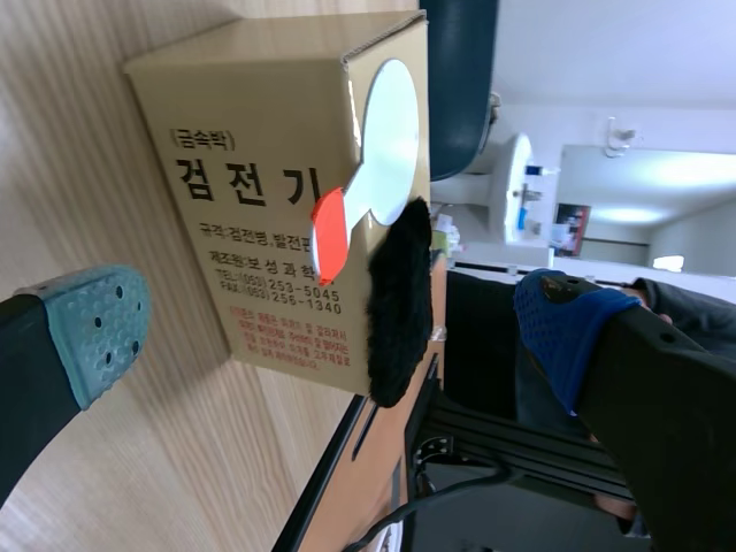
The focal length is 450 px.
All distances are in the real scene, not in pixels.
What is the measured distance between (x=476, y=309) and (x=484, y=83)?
0.652 metres

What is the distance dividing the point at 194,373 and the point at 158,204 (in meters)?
0.098

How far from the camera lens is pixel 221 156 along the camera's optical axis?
0.611 ft

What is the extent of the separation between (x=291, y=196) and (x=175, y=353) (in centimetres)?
11.4

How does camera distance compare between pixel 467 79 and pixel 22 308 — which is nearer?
pixel 22 308

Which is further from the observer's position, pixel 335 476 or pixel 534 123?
pixel 534 123

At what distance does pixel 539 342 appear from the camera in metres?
0.105

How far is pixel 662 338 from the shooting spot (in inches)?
3.02

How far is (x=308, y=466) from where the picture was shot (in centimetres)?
41.4

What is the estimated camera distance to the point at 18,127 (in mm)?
151

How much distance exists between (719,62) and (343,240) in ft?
7.524

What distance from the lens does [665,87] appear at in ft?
6.674

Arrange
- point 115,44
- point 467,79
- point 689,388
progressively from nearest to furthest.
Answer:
point 689,388, point 115,44, point 467,79

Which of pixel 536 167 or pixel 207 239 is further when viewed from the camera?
pixel 536 167

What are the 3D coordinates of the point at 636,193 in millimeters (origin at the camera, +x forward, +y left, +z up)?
(2684, -1574, 480)

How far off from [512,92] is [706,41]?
0.872m

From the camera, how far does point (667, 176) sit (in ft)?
7.960

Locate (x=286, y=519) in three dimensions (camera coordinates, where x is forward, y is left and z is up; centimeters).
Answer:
(38.7, 7.6, -21.3)

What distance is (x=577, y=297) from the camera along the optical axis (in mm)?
92

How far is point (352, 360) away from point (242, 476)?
0.150 m

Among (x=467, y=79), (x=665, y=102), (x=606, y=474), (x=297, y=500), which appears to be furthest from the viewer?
(x=665, y=102)

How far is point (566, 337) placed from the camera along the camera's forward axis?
0.095 meters

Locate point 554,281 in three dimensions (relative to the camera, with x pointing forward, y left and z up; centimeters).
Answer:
(10.1, -4.0, -0.2)
